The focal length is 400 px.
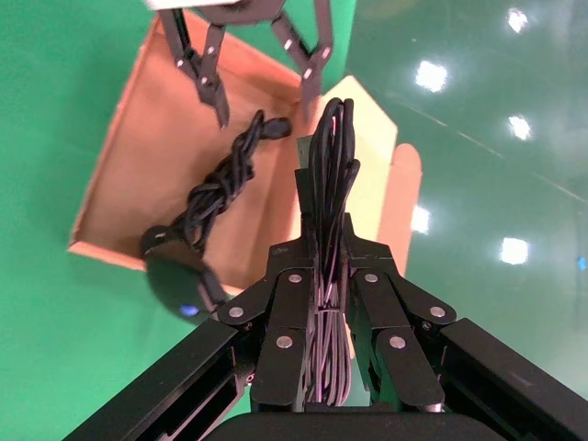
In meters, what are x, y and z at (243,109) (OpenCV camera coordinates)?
(-0.055, -0.121, 0.440)

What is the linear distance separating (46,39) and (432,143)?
0.52 metres

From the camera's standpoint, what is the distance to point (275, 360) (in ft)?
0.28

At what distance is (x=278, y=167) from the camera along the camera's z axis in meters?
0.45

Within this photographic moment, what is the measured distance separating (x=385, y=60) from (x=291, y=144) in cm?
25.5

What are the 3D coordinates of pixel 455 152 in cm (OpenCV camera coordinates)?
(27.0, -11.5, 66.4)

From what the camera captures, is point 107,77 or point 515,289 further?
point 515,289

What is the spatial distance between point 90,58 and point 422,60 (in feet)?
1.60

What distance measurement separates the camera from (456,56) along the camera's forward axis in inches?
27.39

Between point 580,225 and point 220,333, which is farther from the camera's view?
point 580,225

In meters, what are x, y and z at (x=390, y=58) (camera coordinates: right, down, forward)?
(0.146, -0.244, 0.600)

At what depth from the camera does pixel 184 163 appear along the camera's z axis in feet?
1.32

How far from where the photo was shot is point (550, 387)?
77 mm

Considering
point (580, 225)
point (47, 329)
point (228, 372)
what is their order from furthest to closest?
point (580, 225) > point (47, 329) > point (228, 372)

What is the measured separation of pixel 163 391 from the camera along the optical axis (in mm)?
78

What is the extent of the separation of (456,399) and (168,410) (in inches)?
2.57

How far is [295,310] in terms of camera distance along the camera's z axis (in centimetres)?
10.1

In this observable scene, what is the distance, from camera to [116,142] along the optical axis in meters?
0.37

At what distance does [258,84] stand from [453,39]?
0.44m

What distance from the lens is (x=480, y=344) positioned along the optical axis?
0.293ft

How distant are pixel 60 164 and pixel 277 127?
0.21 meters

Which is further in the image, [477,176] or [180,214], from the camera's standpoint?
[477,176]

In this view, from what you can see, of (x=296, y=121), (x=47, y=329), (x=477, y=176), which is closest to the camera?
(x=47, y=329)
